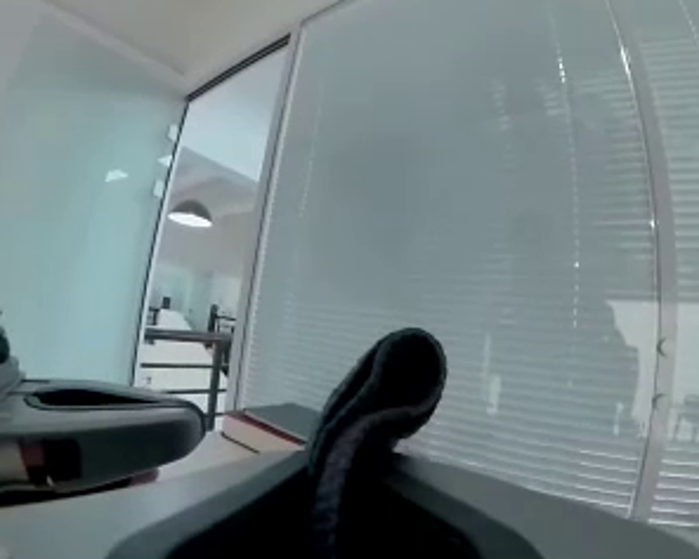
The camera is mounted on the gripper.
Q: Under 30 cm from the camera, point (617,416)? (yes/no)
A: no
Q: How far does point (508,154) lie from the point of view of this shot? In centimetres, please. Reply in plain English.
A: I'd say 71.3 cm.
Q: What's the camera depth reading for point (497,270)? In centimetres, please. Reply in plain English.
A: Roughly 69.5 cm from the viewpoint.
